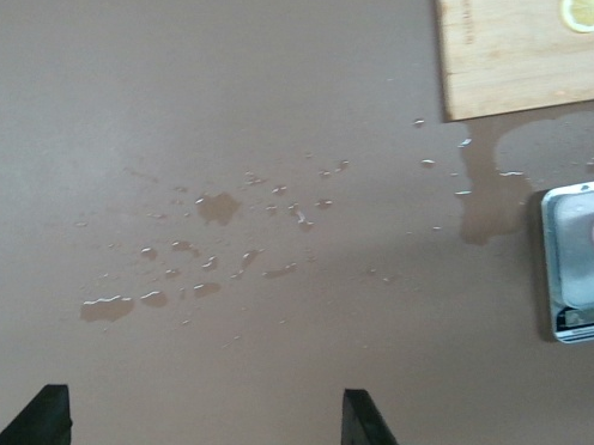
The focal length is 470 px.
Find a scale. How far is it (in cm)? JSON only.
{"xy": [580, 211], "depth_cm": 55.0}
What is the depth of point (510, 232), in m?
0.593
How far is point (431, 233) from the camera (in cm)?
59.3
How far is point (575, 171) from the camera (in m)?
0.581
